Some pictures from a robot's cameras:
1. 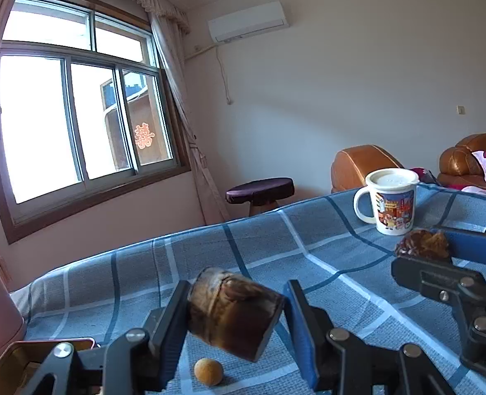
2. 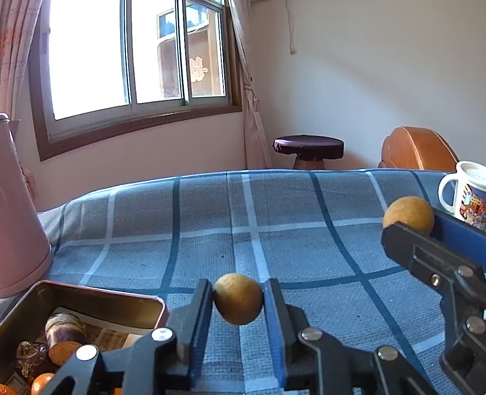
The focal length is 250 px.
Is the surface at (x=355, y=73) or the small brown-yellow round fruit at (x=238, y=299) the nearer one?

the small brown-yellow round fruit at (x=238, y=299)

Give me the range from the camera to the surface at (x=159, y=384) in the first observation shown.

5.8 cm

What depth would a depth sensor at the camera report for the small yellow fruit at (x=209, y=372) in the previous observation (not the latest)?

17.1 cm

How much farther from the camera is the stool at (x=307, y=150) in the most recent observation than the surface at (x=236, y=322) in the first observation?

186.7 cm

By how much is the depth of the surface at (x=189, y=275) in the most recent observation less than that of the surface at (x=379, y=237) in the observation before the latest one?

13.0 cm

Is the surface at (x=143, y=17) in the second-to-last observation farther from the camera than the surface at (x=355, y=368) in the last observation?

yes

